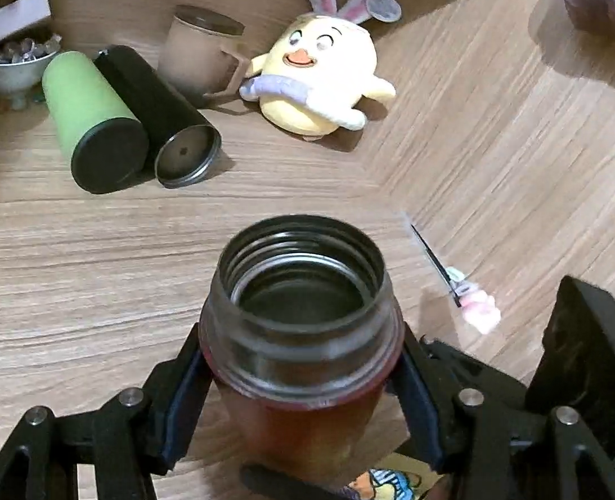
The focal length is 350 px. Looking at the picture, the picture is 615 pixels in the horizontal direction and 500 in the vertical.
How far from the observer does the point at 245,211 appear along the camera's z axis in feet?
0.99

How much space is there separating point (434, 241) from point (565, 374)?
325 millimetres

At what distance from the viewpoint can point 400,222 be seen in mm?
431

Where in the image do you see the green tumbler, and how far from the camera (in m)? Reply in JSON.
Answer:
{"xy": [94, 119], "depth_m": 0.192}

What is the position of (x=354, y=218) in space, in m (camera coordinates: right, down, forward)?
(0.052, -0.035, 0.381)

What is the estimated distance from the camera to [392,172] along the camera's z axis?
17.92 inches

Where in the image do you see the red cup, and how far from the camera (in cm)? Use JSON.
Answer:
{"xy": [302, 351], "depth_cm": 7.8}

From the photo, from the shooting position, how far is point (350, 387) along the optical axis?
8.5 cm

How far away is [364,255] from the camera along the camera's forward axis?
0.10m

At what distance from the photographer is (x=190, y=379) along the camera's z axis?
0.09 metres

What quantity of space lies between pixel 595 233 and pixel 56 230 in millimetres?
474

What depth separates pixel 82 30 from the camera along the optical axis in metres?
0.29

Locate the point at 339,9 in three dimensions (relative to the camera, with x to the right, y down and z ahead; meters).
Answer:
(0.047, -0.341, 0.406)

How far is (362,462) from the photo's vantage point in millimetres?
181

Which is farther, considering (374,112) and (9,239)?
(374,112)

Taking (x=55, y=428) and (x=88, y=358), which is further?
(x=88, y=358)

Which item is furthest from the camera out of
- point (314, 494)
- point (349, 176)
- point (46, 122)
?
point (349, 176)

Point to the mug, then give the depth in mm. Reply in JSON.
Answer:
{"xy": [198, 52], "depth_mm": 331}

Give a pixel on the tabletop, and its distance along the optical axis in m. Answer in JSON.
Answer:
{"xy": [21, 271], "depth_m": 0.157}

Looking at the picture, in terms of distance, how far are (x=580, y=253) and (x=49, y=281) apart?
1.498 feet

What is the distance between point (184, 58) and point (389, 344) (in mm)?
381
